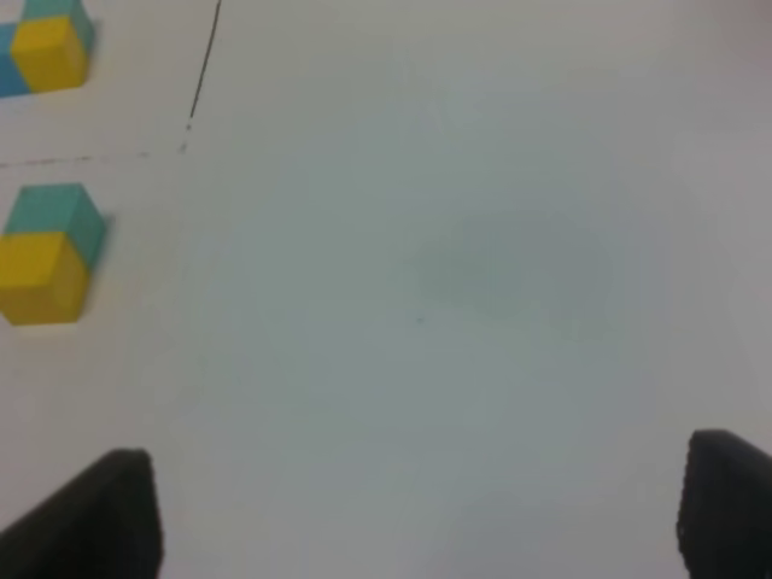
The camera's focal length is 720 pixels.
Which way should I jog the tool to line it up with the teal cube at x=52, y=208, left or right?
left

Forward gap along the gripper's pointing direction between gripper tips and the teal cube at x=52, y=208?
254 mm

